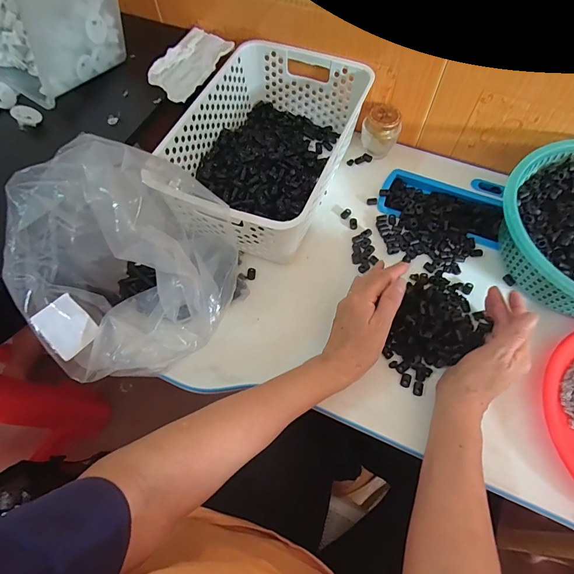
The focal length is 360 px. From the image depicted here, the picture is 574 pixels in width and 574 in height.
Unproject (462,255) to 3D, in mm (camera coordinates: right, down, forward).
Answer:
(242, -43, 504)

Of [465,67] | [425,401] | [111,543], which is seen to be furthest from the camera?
[465,67]

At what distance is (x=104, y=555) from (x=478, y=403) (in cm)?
33.4

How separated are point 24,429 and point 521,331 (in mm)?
1365

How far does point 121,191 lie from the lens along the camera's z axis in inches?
12.32

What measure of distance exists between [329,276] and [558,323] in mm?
284

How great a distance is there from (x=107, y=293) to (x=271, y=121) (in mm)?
388

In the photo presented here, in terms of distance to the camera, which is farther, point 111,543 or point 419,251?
point 419,251

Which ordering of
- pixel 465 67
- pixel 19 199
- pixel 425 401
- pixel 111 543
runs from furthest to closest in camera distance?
1. pixel 465 67
2. pixel 425 401
3. pixel 19 199
4. pixel 111 543

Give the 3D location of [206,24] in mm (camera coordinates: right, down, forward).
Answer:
(-135, -442, 613)

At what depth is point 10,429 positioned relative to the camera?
1119 mm

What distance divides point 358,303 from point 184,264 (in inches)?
7.43

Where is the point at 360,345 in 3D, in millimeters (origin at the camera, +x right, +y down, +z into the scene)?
(76, 60, 377)

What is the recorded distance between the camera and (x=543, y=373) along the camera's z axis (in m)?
0.41

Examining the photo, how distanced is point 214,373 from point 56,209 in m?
0.24

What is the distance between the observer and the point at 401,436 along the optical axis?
39.6 cm

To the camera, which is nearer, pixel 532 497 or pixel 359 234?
pixel 532 497

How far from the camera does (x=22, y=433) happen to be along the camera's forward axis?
1.14 meters

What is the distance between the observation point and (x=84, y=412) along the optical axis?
3.115ft

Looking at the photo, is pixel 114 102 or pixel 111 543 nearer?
pixel 111 543

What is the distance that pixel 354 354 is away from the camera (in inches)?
14.81

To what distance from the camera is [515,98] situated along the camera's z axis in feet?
1.62

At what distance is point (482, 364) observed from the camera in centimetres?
36.2
